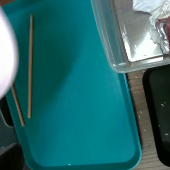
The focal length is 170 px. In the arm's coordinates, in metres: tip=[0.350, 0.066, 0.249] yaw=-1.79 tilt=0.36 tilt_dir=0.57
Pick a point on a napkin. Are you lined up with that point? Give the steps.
Napkin: pixel (159, 7)
Spot straight below the gripper: (139, 86)
Gap right in the image ≈ 0.030 m
Gap up in the image ≈ 0.137 m
Image right, in the arm's axes = (cos(yaw), sin(yaw)) = (cos(-1.79), sin(-1.79)) = (-0.217, -0.976)
Image up, in the arm's axes = (-sin(yaw), cos(yaw)) = (0.976, -0.217)
Move = gap right · image right + gap up · image up = 0.030 · (-0.217, -0.976) + 0.137 · (0.976, -0.217) = (0.127, -0.059) m
Goal = tip + move = (0.350, 0.066) + (0.127, -0.059) = (0.477, 0.007) m
Distance to move = √(0.127² + (-0.059)²) = 0.140 m
Lined up (within 0.02 m)? 0.140 ≥ 0.02, so no
